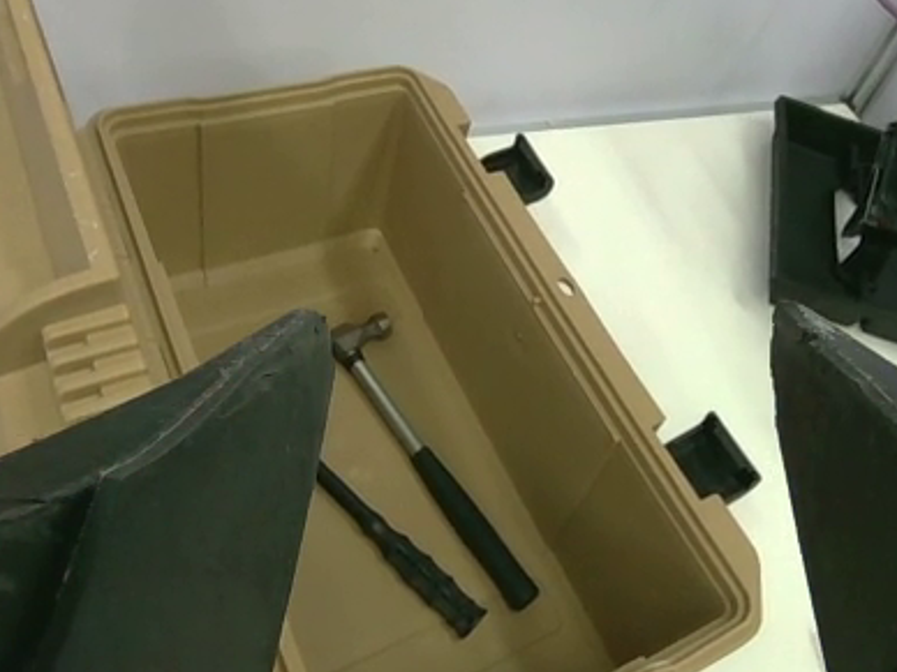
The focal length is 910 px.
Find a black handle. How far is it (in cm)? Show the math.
Position in the image: (465, 518)
Edge pixels: (420, 452), (528, 604)
Size in pixels = √((528 - 420)² + (604 - 452)²) = 186 px
Physical size ≈ 12.6 cm
Depth = focal length × physical size / size in pixels = 910 × 12.6 / 186 = 61.6 cm
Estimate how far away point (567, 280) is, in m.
0.573
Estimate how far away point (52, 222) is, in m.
0.233
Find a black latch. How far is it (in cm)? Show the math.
Position in the image: (706, 453)
Edge pixels: (690, 430), (738, 498)
Size in pixels = √((738 - 690)² + (498 - 430)²) = 83 px
Physical size ≈ 4.8 cm
Depth = focal length × physical size / size in pixels = 910 × 4.8 / 83 = 52.6 cm
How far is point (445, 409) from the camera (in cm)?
67.4
